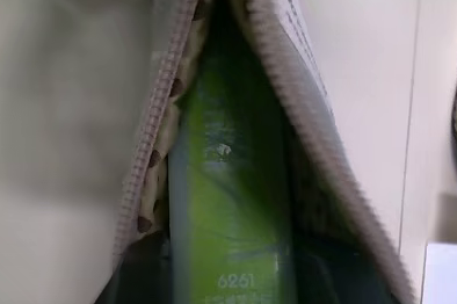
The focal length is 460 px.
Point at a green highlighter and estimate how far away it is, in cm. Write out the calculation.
Location: (233, 243)
Edges: (169, 191), (287, 186)
Apparent size = √((287 - 169)² + (191 - 186)²) = 118 px
Physical size ≈ 2.3 cm
Distance = focal length × physical size / apparent size = 460 × 2.3 / 118 = 9.0 cm
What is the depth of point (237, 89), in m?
0.09
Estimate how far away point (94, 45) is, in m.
0.13
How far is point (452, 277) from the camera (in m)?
0.32
